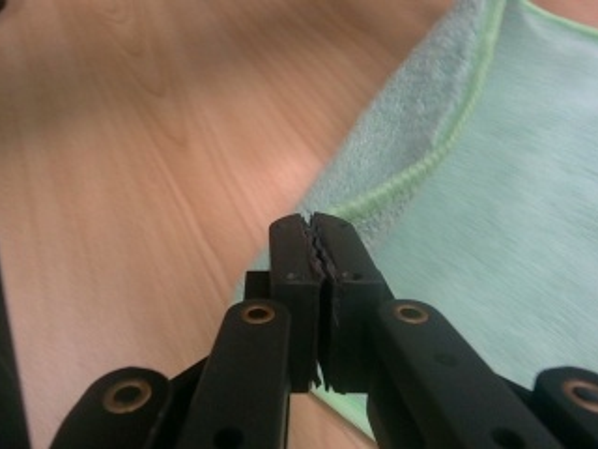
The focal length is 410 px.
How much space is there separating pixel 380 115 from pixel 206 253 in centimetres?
11.3

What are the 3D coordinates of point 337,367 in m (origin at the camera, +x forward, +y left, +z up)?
(0.077, -0.007, -0.027)

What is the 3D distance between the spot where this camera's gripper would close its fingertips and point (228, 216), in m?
0.082

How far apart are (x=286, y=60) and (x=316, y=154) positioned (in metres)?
0.071

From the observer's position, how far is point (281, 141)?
20.7 centimetres

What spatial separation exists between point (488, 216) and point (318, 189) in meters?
0.076

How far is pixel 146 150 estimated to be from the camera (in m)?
0.205

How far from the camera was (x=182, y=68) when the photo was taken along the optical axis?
23.5 cm

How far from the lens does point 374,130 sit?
0.681ft

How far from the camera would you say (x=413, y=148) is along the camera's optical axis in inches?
7.94

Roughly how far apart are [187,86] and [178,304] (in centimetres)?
12.8

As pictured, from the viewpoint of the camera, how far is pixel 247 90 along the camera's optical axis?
0.738ft

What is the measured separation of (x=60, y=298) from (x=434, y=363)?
0.535ft

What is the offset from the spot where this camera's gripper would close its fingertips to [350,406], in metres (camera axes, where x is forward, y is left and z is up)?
(0.034, -0.017, -0.059)

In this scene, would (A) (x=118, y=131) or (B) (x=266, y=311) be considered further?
(A) (x=118, y=131)

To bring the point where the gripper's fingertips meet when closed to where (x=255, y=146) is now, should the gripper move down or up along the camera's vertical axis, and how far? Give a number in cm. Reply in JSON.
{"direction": "up", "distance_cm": 4.6}

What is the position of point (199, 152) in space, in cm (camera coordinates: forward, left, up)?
(20.5, 5.1, 3.7)

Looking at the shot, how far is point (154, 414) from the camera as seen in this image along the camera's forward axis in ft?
0.169

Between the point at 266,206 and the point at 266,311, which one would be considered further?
the point at 266,206

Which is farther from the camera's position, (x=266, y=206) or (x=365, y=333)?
(x=266, y=206)

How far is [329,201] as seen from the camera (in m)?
0.188

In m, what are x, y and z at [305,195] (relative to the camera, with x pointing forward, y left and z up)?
(0.191, -0.003, 0.014)

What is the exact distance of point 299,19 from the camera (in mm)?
254

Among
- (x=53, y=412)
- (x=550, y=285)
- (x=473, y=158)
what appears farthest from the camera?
(x=473, y=158)

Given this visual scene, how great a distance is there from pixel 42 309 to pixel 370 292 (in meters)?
0.153

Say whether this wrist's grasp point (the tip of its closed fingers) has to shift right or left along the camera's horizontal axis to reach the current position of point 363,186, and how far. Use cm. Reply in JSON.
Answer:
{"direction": "right", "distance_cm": 2.8}

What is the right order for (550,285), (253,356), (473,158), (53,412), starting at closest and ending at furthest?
(253,356)
(53,412)
(550,285)
(473,158)
